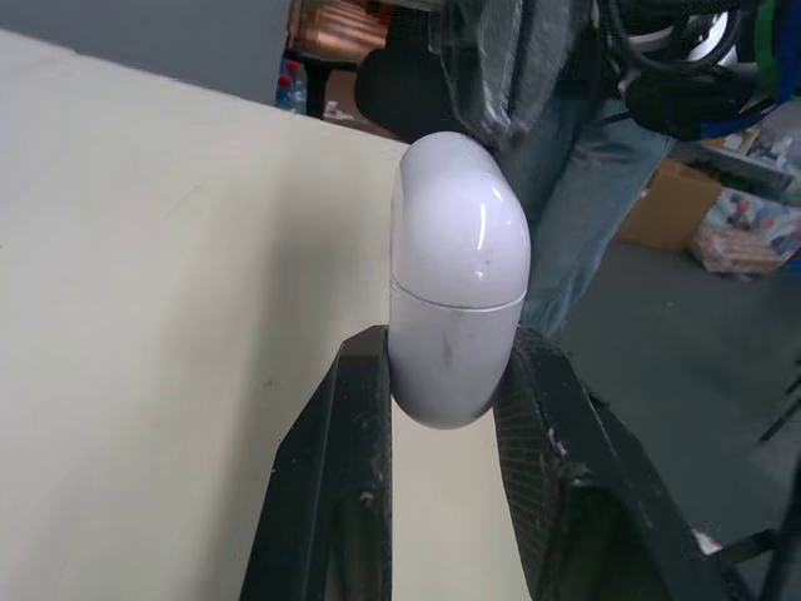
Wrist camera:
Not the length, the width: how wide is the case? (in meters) 0.020 metres
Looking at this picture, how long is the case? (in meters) 0.047 metres
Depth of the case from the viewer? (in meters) 0.067 metres
